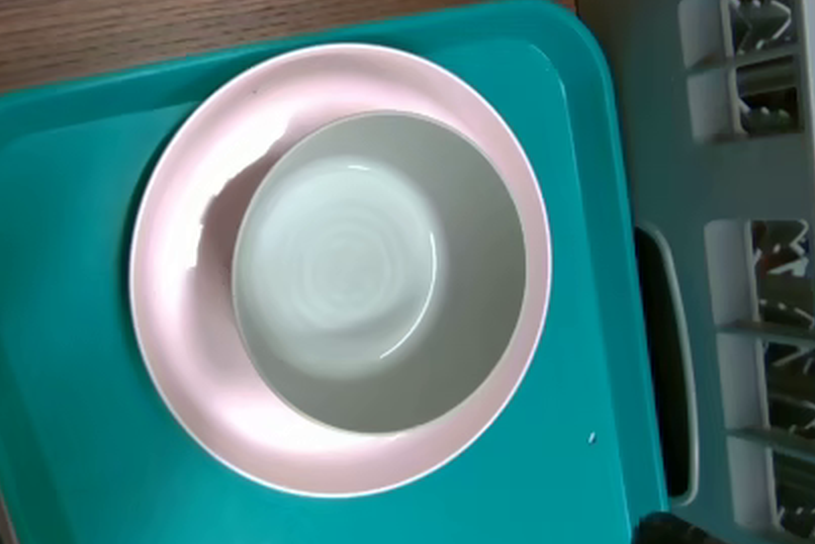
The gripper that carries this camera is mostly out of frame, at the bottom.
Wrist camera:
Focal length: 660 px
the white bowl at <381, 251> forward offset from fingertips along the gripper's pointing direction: 20cm
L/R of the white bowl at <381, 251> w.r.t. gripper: Right
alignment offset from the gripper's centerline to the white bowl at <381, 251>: 3cm right / 4cm down
